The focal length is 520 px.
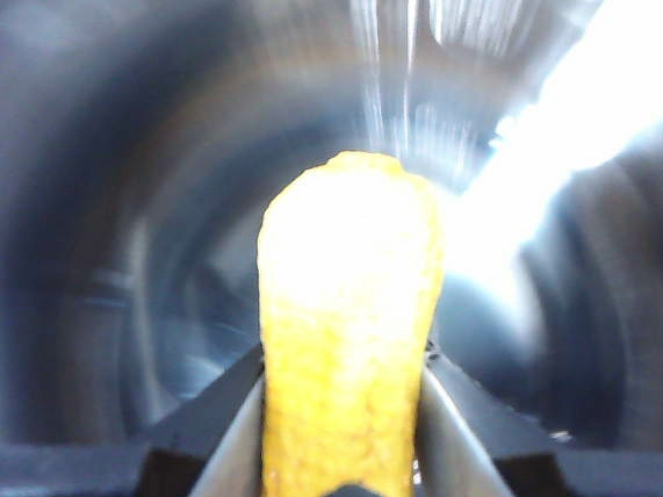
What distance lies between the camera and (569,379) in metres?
0.196

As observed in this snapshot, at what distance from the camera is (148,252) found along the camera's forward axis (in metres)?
0.181

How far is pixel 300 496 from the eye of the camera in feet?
0.322

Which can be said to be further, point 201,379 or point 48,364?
point 201,379

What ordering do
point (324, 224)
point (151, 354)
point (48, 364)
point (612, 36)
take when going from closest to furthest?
point (324, 224) < point (612, 36) < point (48, 364) < point (151, 354)

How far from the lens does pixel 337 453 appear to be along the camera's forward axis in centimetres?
9.6

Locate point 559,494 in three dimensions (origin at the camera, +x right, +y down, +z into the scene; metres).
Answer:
(0.026, 0.028, 0.060)

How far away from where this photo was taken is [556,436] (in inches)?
7.67

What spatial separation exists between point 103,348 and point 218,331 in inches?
1.49

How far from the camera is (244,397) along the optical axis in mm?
97

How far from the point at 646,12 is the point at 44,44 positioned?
5.93 inches

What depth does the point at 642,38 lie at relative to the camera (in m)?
0.130

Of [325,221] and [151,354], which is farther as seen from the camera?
[151,354]

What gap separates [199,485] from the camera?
0.076m

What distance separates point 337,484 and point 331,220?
49 mm

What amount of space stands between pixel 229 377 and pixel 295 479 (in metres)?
0.023

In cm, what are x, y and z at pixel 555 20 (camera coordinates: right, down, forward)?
(5.8, -5.9, 13.4)

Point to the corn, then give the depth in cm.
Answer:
(348, 344), 9.6 cm
